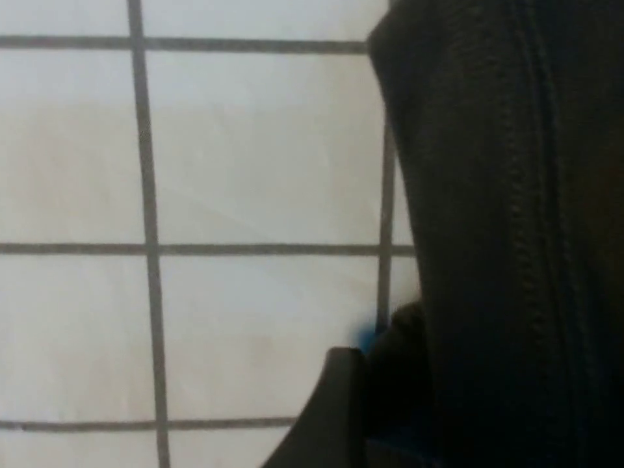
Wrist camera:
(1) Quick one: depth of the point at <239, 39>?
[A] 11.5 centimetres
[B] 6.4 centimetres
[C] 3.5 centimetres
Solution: [A] 11.5 centimetres
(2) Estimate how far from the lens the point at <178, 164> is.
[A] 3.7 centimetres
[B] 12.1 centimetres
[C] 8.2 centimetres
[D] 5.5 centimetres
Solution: [B] 12.1 centimetres
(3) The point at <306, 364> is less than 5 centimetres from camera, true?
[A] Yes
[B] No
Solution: [B] No
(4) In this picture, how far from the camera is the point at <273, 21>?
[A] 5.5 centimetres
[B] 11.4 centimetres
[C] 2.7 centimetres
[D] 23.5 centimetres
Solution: [B] 11.4 centimetres
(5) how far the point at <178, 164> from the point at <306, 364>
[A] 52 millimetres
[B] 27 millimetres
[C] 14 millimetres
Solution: [A] 52 millimetres
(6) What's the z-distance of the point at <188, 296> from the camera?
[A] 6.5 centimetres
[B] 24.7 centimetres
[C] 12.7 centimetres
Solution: [C] 12.7 centimetres
